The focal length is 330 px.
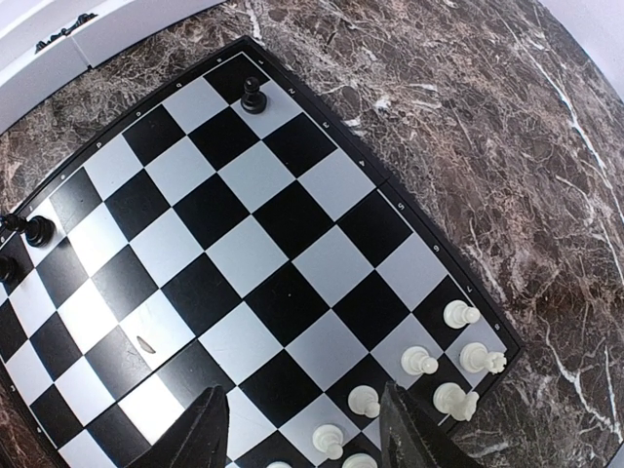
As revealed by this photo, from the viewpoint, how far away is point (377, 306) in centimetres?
17.1

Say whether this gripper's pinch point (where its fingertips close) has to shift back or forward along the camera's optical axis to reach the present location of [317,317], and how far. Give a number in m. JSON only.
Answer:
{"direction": "forward", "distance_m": 0.074}

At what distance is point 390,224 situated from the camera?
0.596ft

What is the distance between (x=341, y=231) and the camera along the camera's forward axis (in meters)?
0.18

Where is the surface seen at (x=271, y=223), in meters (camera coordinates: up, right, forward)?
(0.006, -0.017, 0.176)

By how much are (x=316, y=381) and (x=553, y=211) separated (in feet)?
0.72

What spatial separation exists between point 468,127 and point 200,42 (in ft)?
0.70

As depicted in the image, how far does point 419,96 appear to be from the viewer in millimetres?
221

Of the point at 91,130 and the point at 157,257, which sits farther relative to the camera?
the point at 91,130

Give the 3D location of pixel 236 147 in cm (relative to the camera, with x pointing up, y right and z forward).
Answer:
(5.0, -3.8, 18.4)

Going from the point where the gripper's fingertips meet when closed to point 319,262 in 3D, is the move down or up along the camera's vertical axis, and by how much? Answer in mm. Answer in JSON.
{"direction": "up", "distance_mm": 37}

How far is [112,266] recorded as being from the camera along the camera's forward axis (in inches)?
6.45

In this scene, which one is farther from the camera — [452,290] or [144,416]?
[452,290]

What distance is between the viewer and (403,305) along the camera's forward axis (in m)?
0.17

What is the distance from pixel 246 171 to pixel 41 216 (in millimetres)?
132

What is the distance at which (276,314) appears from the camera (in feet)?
0.55

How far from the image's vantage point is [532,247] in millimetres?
204

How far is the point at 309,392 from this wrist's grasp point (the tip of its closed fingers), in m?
0.07

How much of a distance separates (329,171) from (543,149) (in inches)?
7.62

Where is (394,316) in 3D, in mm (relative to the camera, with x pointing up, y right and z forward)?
(-44, 49, 171)

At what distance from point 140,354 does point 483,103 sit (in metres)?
0.29

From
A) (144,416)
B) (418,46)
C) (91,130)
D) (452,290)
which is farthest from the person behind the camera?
(418,46)

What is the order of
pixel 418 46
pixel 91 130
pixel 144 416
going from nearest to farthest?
1. pixel 144 416
2. pixel 91 130
3. pixel 418 46

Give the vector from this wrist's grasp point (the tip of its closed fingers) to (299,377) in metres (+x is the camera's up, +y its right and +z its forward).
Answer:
(-0.021, -0.002, 0.067)

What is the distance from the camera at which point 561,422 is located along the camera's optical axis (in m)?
0.18

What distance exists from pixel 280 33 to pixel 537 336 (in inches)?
11.60

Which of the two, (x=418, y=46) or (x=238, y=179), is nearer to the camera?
(x=238, y=179)
